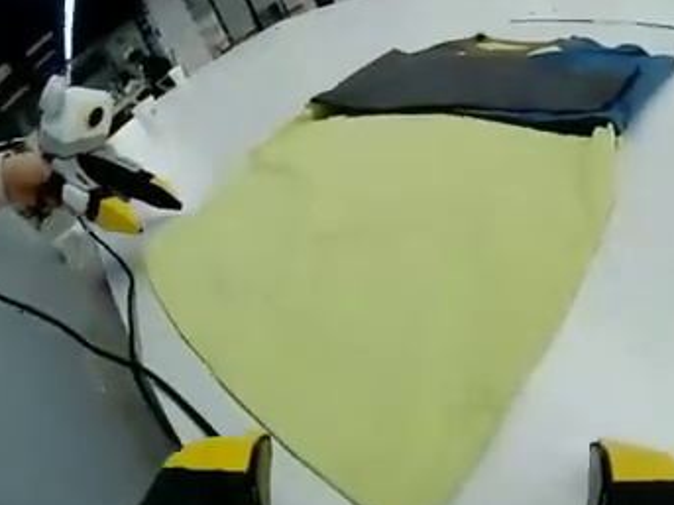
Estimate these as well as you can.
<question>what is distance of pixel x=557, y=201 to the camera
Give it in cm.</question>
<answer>19.1</answer>
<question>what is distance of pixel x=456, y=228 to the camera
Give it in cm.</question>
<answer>20.4</answer>
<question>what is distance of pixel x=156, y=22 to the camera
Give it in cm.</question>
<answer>476.8</answer>
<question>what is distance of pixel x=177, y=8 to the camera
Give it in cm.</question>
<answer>483.4</answer>
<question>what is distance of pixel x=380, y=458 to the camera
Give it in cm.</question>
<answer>13.9</answer>
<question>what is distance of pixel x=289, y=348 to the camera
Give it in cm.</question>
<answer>20.1</answer>
